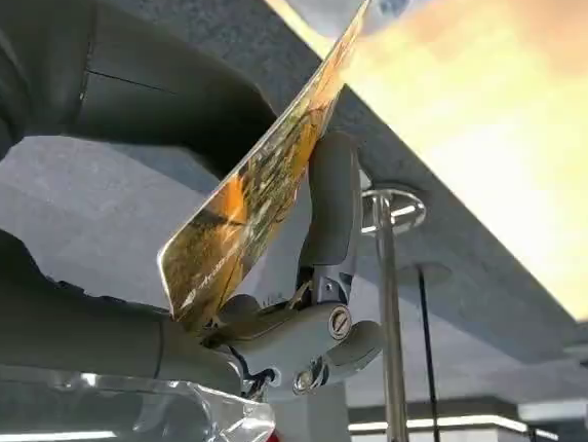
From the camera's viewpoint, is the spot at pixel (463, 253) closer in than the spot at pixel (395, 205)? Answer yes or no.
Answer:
no
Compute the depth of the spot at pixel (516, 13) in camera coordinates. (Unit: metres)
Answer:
I'd say 0.18 m.
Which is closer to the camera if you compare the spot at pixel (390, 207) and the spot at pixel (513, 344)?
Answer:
The spot at pixel (390, 207) is nearer the lens.
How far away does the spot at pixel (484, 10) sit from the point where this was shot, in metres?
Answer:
It's about 0.18 m away.
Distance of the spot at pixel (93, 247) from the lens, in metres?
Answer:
It's 2.03 m away.
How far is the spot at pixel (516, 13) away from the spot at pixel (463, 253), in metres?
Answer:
It's about 1.96 m.
